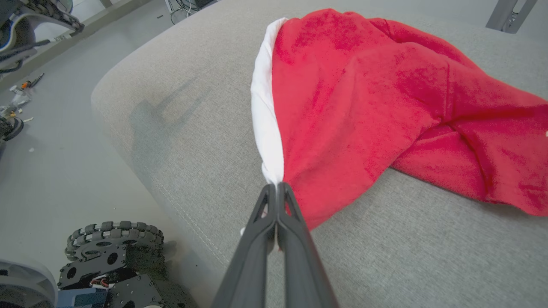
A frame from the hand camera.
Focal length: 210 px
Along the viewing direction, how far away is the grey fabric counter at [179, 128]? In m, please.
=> 0.313 m.
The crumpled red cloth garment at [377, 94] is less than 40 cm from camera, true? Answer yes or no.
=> Yes.
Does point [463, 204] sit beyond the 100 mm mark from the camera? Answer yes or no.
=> Yes.
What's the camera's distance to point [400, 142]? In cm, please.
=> 19.0 cm.
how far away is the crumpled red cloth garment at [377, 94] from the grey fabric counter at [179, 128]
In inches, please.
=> 10.5 in.
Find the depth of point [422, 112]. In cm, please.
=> 19.9 cm.
